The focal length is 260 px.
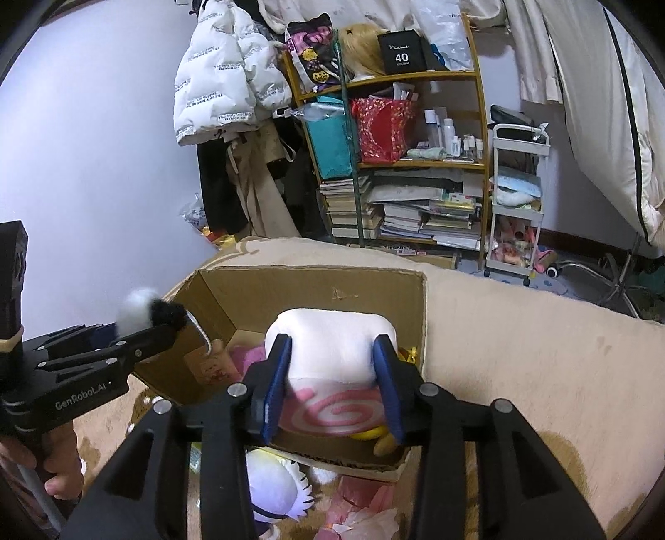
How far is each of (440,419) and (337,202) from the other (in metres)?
1.036

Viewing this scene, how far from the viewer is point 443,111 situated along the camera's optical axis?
74.3 centimetres

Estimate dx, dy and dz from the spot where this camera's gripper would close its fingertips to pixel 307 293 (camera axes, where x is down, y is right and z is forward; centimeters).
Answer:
(-2.0, -2.4, 11.0)

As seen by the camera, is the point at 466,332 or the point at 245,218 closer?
the point at 466,332

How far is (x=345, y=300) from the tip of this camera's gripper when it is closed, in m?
0.104

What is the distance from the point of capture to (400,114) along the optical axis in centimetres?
73.7

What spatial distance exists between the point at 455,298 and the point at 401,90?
0.754 m

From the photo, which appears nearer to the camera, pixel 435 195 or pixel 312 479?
pixel 312 479

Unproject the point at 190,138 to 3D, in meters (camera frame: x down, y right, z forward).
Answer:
(-0.471, -0.484, 0.694)

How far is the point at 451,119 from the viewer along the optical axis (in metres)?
0.736

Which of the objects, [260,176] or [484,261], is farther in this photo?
[260,176]

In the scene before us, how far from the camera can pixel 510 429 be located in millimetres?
48

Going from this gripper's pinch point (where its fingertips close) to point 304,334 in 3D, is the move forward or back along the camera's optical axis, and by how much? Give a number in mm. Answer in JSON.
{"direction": "back", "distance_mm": 24}

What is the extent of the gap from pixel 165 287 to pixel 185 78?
38.63 inches

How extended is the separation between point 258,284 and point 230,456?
0.700 ft

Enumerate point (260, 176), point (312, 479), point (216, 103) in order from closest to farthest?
point (312, 479) → point (216, 103) → point (260, 176)

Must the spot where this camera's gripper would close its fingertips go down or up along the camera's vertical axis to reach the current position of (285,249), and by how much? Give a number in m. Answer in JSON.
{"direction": "up", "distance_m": 0.090}

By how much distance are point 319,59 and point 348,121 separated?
28.9 centimetres

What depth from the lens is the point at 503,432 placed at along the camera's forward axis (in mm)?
48

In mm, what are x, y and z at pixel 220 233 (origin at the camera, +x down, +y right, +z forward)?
(-200, -529, 1125)

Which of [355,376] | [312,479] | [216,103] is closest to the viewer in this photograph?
[355,376]

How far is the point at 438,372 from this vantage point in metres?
0.234

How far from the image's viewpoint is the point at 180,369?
0.760ft

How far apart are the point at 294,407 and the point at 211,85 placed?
36.86 inches

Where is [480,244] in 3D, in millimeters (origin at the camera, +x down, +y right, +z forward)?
(-118, 567, 858)

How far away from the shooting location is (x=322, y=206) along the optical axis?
1.114m

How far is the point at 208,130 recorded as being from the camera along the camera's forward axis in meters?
0.673
